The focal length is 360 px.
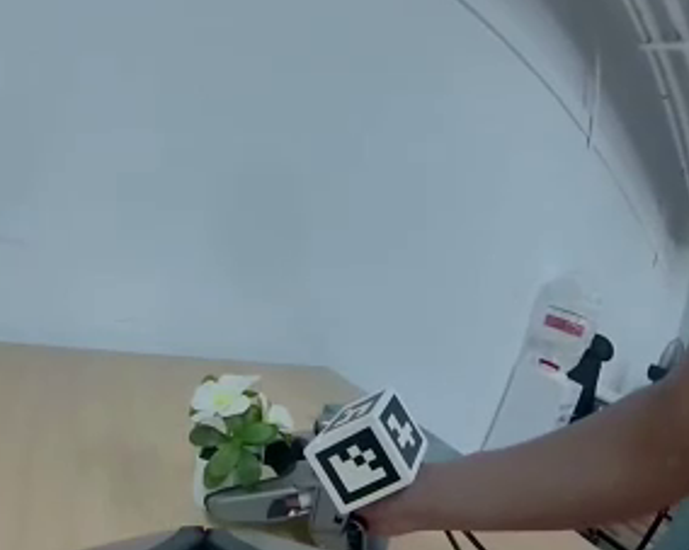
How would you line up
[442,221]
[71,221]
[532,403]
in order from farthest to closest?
1. [532,403]
2. [442,221]
3. [71,221]

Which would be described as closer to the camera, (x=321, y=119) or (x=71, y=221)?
(x=71, y=221)

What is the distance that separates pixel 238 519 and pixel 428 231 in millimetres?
1136

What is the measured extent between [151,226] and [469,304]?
3.945 ft

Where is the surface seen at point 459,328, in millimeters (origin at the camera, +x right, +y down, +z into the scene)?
(451, 194, 1498)

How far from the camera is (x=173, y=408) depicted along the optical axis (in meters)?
0.507

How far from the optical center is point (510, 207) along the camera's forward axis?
1603mm

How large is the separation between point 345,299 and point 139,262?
1.952 ft

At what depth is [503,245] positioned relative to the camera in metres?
1.604

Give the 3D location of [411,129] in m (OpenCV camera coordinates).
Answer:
(0.217, -0.443, 1.195)

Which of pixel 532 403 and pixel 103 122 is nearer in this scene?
pixel 103 122

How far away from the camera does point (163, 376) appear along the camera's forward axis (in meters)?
0.627

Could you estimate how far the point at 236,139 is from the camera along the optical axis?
0.849m

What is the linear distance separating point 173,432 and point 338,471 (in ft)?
0.920

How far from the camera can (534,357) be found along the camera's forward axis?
1840 millimetres

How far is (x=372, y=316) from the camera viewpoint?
119.2 cm

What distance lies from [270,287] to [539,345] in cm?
148.4

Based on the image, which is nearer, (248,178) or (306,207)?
(248,178)

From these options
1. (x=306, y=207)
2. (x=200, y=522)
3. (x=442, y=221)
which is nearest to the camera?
(x=200, y=522)

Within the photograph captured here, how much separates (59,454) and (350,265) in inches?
35.70

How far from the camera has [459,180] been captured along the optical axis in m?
1.368

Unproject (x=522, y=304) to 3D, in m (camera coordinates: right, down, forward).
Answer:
(0.837, 0.109, 1.798)

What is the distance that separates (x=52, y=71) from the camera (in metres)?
0.577
